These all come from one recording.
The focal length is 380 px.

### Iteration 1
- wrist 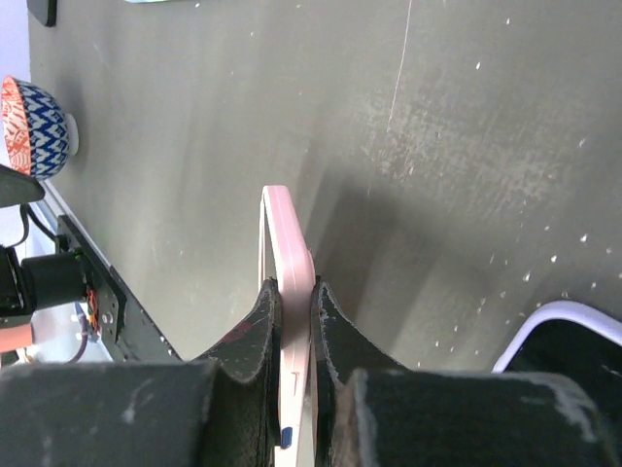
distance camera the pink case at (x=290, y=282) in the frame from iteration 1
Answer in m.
0.126 m
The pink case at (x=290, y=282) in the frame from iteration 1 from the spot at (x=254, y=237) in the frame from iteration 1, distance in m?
0.130 m

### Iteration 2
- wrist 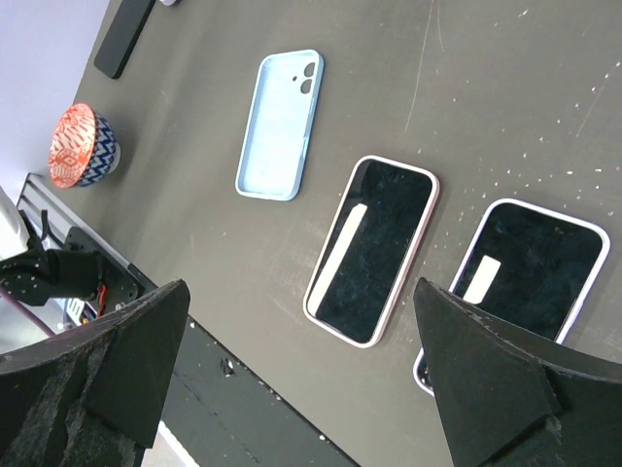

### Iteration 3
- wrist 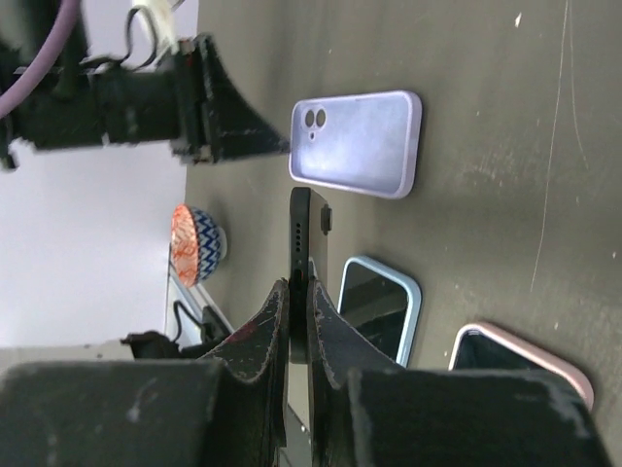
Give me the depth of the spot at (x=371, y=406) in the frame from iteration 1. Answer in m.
0.033 m
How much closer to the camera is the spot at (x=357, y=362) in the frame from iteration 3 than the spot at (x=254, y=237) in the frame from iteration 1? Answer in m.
0.177 m

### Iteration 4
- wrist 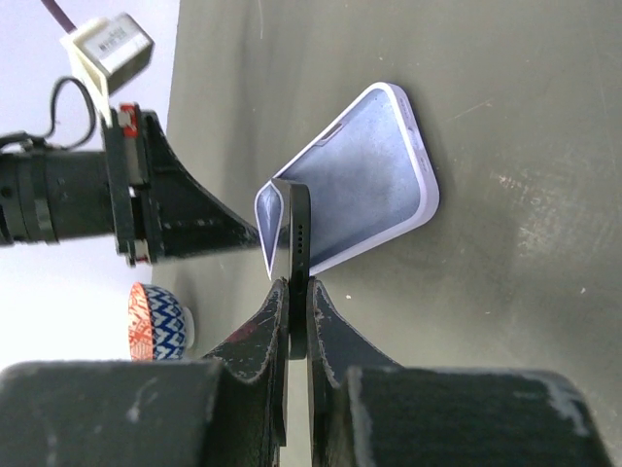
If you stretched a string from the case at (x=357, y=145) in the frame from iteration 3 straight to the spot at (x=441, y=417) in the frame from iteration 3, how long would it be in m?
0.301 m
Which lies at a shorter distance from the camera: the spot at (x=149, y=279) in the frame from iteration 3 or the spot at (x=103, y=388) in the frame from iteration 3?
the spot at (x=103, y=388) in the frame from iteration 3
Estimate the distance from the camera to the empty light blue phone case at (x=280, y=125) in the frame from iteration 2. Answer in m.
0.391 m
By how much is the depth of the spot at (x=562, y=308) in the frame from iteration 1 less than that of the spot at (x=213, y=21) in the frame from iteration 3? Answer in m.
0.407 m
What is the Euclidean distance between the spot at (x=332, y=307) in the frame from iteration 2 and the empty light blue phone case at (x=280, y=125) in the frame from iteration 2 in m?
0.194 m
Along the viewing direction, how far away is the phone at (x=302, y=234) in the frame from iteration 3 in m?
0.140 m
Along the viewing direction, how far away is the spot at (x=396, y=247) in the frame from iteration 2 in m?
0.302 m
